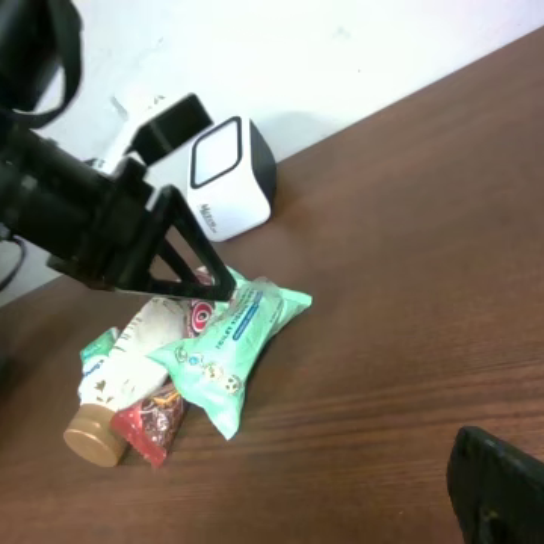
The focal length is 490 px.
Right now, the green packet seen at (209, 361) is 9.8 inches from the gripper tips.
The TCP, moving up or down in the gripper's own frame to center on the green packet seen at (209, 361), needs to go 5.1 inches down.
